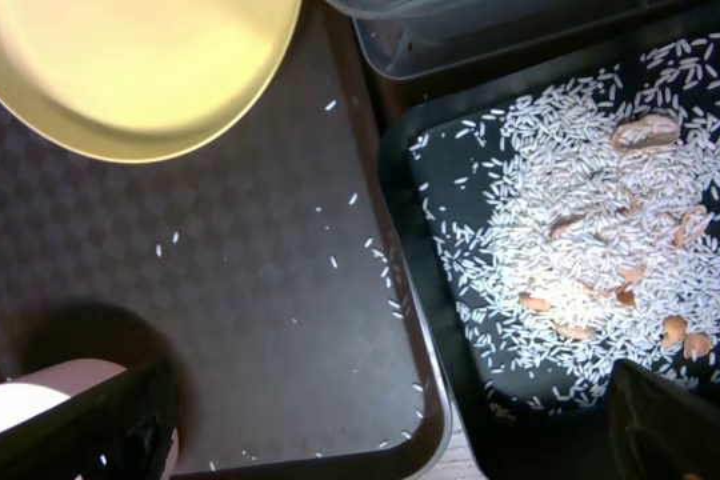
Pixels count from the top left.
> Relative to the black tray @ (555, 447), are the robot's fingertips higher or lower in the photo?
Higher
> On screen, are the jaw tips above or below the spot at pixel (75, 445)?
Above
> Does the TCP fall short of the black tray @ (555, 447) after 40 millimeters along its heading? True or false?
True
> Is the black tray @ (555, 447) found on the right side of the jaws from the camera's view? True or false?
True
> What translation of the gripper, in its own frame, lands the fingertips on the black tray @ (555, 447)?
Right by 87 millimeters, down by 121 millimeters, forward by 87 millimeters
